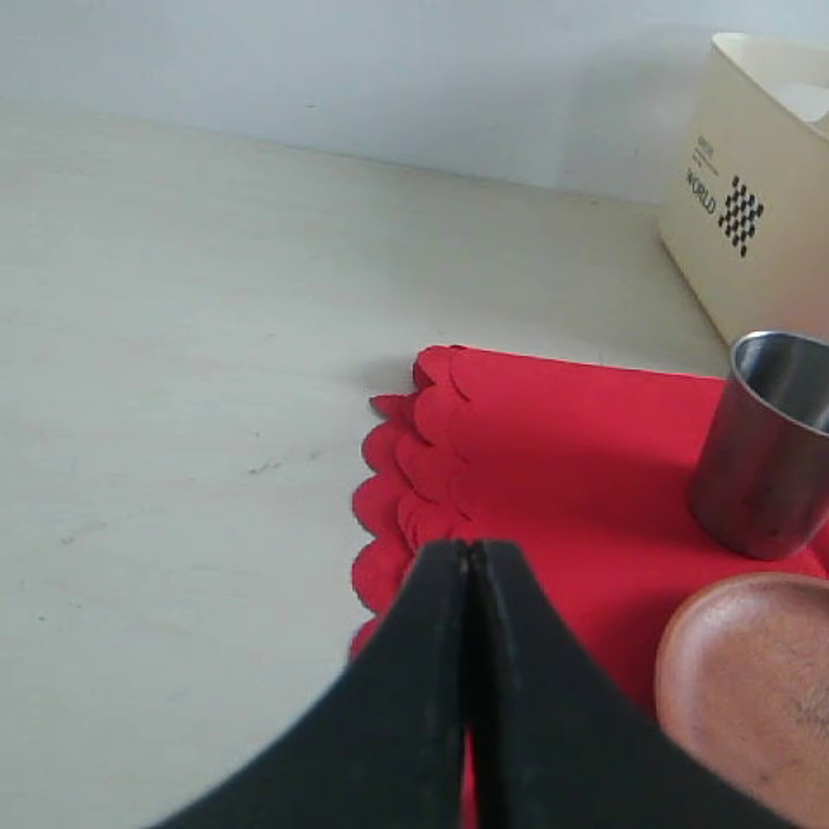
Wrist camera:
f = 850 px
If we only count the gripper's forward direction, how far is the cup from the fingertips (cm)? -> Approx. 20.3 cm
Looking at the image, is the cup situated on the gripper's left or right? -> Right
